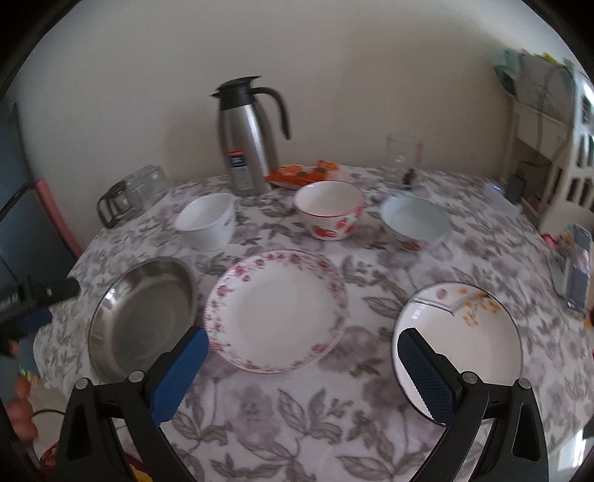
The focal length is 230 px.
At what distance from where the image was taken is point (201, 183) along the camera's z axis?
24.19 inches

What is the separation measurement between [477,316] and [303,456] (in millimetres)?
266

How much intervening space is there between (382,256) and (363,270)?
4.3cm

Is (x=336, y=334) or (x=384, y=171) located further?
(x=384, y=171)

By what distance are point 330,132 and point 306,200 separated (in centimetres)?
29.0

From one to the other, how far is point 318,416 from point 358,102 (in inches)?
25.10

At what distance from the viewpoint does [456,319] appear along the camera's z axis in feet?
0.773

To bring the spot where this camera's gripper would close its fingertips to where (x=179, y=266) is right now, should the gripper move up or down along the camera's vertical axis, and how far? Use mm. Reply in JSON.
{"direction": "up", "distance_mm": 29}

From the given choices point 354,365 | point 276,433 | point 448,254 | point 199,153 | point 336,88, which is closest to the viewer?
point 276,433

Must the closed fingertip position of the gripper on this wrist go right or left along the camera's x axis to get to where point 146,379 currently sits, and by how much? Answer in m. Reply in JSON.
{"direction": "left", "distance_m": 0.056}

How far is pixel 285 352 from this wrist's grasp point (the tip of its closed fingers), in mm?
134

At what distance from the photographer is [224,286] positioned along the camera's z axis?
301mm

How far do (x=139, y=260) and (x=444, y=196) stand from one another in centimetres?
68.0

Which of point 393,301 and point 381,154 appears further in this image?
point 381,154

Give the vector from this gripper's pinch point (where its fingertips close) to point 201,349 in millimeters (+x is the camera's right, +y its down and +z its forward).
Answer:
(-47, 5, -35)

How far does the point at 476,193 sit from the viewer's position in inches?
16.97

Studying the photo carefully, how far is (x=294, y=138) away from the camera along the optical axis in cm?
55.6

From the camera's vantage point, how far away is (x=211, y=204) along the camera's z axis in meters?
0.419

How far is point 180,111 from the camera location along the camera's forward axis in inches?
19.67

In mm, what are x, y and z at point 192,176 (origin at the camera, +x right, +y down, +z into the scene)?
(-358, -281, 658)

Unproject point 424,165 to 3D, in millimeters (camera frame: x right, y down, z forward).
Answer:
(357, -276, 549)

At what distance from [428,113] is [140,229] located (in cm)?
82.6

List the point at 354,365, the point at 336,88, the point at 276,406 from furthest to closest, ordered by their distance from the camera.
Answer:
the point at 336,88 > the point at 354,365 > the point at 276,406

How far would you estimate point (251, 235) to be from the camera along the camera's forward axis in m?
0.402

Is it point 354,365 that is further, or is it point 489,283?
point 489,283

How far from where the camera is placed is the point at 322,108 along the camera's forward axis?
1.608 ft

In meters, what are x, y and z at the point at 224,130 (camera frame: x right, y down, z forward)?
(-0.161, -0.276, 0.404)
